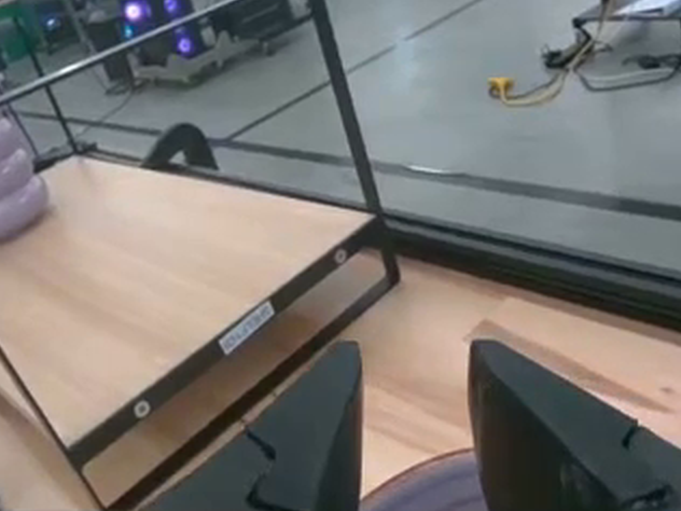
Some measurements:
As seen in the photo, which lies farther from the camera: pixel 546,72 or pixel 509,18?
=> Pixel 509,18
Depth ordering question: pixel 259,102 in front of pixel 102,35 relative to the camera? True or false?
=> True
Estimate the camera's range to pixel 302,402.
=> 0.08 m
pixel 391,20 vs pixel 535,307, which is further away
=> Pixel 391,20
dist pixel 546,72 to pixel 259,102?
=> 1.56 m
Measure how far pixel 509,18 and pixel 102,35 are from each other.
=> 2.75 m
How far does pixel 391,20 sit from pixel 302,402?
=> 4.72 m
